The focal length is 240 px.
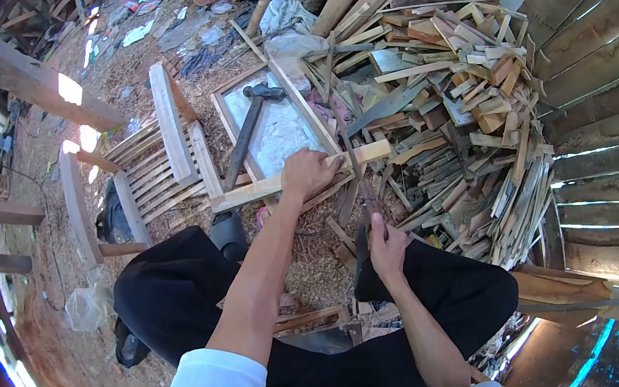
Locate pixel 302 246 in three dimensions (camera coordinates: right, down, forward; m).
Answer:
(-0.023, 0.166, 0.735)

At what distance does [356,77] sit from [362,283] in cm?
72.3

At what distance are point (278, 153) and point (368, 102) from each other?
1.454 feet

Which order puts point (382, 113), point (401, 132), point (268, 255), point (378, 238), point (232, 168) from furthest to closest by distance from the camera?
point (401, 132) → point (382, 113) → point (232, 168) → point (378, 238) → point (268, 255)

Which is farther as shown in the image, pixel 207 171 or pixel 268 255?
pixel 207 171

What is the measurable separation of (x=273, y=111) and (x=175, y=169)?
0.901 feet

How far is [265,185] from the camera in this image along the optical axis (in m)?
0.487

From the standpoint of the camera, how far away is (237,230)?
0.690m

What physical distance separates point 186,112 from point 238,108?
0.242m

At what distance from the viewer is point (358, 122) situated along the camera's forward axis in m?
0.759

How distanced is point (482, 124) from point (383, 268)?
493mm

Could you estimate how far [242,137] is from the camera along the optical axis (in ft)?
1.687

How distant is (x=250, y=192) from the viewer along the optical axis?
48.6cm

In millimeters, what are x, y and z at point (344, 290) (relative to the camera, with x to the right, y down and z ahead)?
(108, 310, 713)

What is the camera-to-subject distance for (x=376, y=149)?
484mm

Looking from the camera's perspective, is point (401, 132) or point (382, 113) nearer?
point (382, 113)

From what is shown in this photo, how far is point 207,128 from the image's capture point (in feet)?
2.516

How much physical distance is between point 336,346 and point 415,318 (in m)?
0.256

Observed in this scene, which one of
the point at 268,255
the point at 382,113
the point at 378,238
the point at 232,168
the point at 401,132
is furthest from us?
the point at 401,132

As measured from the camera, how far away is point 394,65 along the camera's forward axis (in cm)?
64.7

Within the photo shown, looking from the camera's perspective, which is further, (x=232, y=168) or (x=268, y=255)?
(x=232, y=168)

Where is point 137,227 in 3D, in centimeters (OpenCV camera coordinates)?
(-58.2, 11.9, 64.9)

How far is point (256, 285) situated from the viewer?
0.818 ft
